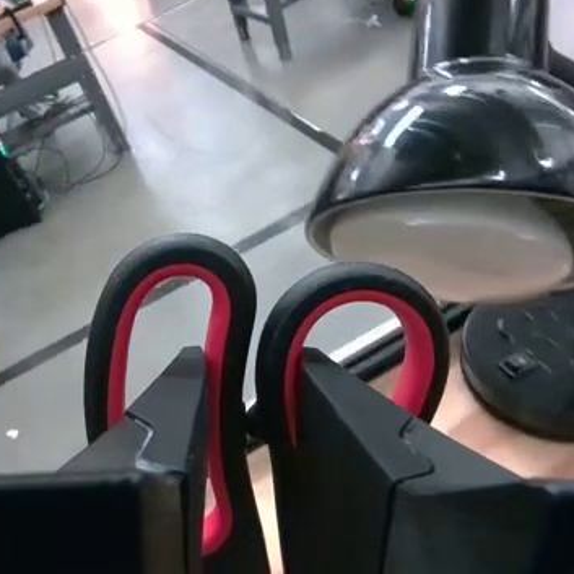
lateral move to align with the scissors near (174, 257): 1.8 cm to the left.
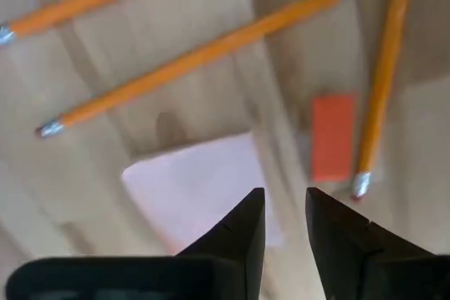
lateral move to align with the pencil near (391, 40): 4.7 cm to the right.
